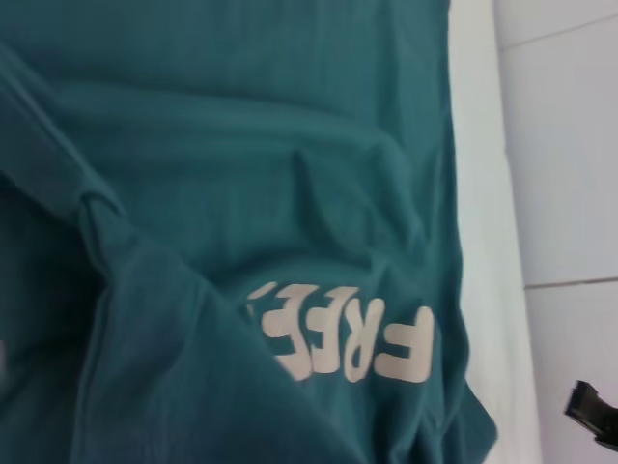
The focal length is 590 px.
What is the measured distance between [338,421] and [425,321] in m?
0.088

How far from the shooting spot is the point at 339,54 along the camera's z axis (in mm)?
394

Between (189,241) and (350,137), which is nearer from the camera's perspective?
(189,241)

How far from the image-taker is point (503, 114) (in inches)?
37.06

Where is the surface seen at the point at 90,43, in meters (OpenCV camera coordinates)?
(-0.075, -0.067, 0.209)

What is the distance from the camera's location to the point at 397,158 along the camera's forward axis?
1.280 ft

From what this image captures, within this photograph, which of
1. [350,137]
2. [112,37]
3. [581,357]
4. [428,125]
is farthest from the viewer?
[581,357]

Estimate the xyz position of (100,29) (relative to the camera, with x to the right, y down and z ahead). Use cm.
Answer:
(-7.3, -7.5, 21.5)

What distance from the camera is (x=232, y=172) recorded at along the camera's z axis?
0.882 ft

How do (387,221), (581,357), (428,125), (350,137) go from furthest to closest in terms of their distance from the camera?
(581,357) > (428,125) > (387,221) > (350,137)

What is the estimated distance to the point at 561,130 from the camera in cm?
89.4

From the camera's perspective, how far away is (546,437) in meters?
0.835

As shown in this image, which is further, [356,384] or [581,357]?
[581,357]

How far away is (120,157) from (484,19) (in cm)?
81.7

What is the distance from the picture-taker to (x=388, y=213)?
1.340 ft

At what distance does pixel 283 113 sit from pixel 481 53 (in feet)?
2.114

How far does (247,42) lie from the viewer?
0.981 feet

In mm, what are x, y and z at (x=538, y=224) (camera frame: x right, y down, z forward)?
(352, -16, 888)

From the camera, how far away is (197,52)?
0.262 meters

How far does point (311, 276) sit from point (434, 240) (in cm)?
22.7

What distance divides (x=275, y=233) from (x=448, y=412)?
0.701 feet

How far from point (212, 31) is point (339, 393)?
0.200 metres

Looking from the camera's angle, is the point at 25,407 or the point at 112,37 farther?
the point at 112,37
